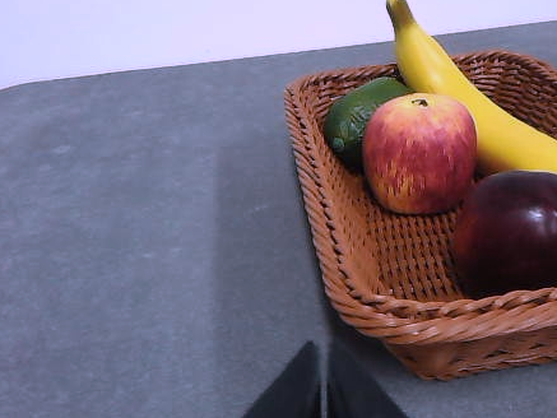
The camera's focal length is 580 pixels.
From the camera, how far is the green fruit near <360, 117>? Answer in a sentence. The camera is separated from the green fruit near <360, 117> by 384 mm.
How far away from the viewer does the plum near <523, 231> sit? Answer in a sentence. The depth at the plum near <523, 231> is 252 mm.
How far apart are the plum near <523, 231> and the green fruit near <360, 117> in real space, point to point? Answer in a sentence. A straight line from the plum near <523, 231> to the green fruit near <360, 117> would be 160 mm long.
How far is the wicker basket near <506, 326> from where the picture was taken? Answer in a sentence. The distance between the lens and the wicker basket near <506, 326> is 203 mm.
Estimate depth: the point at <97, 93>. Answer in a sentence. Looking through the camera, the point at <97, 93> is about 650 mm away.
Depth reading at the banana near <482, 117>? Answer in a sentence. The estimated depth of the banana near <482, 117> from the camera is 367 mm.
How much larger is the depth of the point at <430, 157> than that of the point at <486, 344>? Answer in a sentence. The point at <430, 157> is more remote from the camera than the point at <486, 344> by 92 mm.
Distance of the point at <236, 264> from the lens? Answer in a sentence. In camera coordinates, the point at <236, 264> has a depth of 354 mm.
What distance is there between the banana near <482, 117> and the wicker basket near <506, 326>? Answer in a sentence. The real-world distance between the banana near <482, 117> and the wicker basket near <506, 326> is approximately 199 mm.
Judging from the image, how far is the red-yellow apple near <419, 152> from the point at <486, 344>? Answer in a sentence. Between the red-yellow apple near <419, 152> and the point at <486, 344>, the distance is 127 mm.
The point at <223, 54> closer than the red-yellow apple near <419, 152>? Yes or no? No
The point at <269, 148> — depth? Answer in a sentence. The point at <269, 148> is at a depth of 488 mm.
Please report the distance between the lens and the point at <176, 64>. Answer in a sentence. The camera is separated from the point at <176, 64> by 707 mm.
